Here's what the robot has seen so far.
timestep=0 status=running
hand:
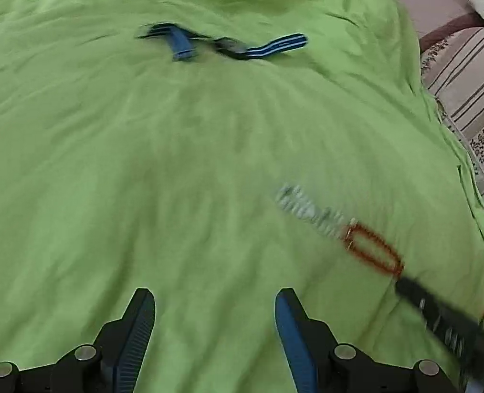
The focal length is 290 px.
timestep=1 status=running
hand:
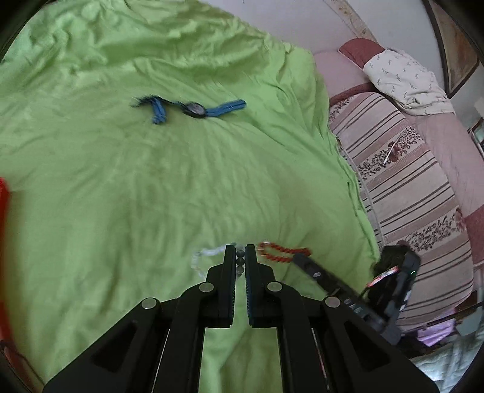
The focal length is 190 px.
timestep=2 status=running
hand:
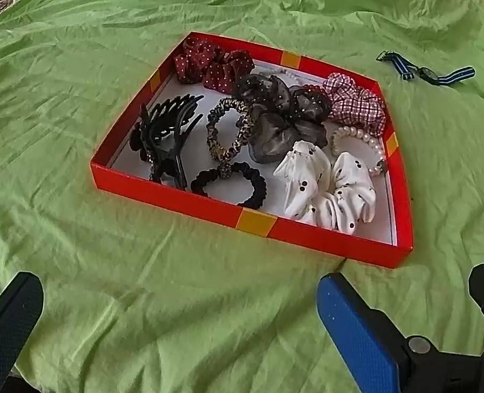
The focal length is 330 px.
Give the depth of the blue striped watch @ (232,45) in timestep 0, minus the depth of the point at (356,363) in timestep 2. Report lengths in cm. 26.4 cm
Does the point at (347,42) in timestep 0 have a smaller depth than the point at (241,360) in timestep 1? No
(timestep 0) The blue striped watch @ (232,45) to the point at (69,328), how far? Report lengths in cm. About 35.6 cm
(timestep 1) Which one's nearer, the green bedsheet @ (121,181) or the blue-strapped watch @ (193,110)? The green bedsheet
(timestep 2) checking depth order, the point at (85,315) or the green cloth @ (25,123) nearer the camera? The point at (85,315)
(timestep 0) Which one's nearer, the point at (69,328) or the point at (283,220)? The point at (69,328)
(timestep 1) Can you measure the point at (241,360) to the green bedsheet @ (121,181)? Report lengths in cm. About 25.1 cm
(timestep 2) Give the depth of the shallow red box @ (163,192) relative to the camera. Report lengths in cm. About 23.4 cm
